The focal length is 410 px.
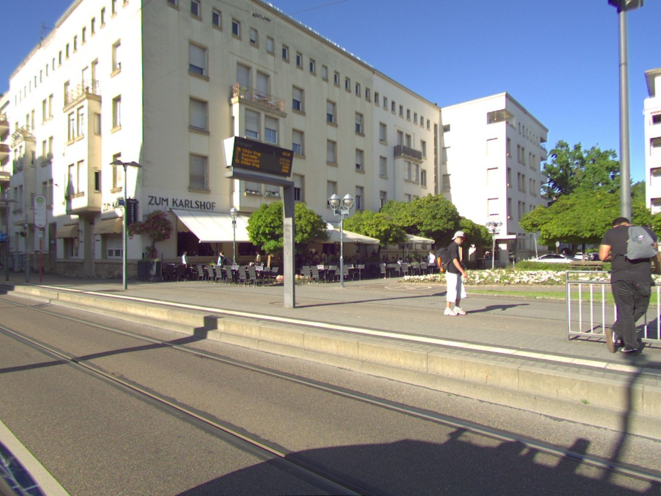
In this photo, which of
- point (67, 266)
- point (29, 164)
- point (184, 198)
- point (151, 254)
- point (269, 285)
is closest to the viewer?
point (269, 285)

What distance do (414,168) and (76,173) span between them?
102ft

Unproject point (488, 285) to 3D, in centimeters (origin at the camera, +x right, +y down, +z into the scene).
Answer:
(640, 148, 1677)

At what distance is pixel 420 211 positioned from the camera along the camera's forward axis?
3345cm

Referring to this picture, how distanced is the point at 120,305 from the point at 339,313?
5596mm

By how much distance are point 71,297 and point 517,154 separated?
4932cm

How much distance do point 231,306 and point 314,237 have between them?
40.4ft

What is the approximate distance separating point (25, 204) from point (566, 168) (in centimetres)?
7710

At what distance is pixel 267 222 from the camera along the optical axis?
65.7 ft

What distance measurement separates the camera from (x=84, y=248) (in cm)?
2732

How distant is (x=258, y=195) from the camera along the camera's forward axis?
27.1 m

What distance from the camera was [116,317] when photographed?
9.73m

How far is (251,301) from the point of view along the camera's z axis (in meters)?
10.9

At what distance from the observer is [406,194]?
138 ft

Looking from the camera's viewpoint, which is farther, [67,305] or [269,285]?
[269,285]

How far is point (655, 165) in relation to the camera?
3866cm

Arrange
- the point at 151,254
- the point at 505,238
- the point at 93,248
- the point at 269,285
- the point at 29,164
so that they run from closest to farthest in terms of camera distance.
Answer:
1. the point at 269,285
2. the point at 151,254
3. the point at 93,248
4. the point at 29,164
5. the point at 505,238

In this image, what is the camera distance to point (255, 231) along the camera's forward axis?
67.6 feet

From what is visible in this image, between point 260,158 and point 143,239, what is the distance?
1605 centimetres

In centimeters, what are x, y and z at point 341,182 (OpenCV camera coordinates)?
(94, -543, 3519)

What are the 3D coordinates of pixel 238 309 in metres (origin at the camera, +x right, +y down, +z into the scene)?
(-2.01, 1.31, 9.01)

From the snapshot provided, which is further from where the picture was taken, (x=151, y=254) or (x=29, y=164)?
(x=29, y=164)

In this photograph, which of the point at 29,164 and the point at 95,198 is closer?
the point at 95,198
